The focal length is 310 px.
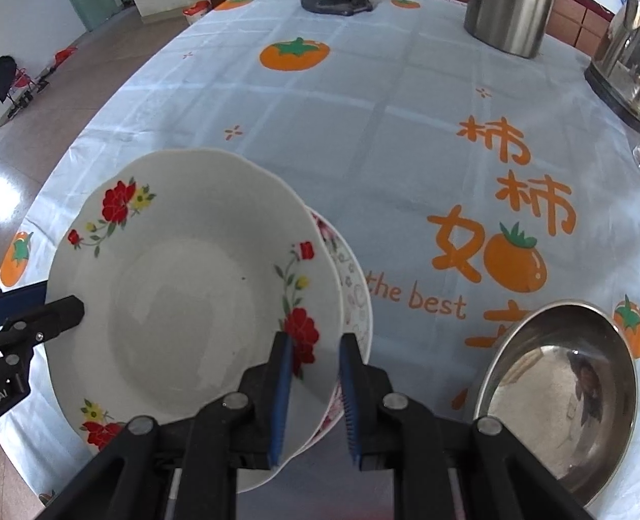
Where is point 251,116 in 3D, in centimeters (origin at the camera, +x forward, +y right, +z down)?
(28.9, -7.0, -14.8)

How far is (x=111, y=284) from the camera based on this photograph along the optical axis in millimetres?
158

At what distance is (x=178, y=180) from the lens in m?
0.15

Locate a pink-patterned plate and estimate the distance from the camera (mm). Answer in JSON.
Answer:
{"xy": [354, 282], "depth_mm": 166}

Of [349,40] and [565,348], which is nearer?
[565,348]

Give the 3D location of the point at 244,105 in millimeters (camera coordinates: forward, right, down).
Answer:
(298, -80, -166)

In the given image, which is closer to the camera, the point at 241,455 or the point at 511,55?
the point at 241,455

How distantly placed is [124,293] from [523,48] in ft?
1.86

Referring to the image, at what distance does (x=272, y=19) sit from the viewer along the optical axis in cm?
40.0

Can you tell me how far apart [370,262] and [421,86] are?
22.1 cm

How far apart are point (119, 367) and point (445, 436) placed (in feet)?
0.56

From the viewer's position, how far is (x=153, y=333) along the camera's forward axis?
15.1 cm

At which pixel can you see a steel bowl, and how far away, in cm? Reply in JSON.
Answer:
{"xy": [559, 389], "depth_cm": 15.1}

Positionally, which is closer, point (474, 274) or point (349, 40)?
point (474, 274)

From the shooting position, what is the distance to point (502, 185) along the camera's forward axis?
231mm

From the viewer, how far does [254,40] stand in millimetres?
368

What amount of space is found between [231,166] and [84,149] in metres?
0.35

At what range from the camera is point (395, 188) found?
0.24 m

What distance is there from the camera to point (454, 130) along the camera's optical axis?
260mm
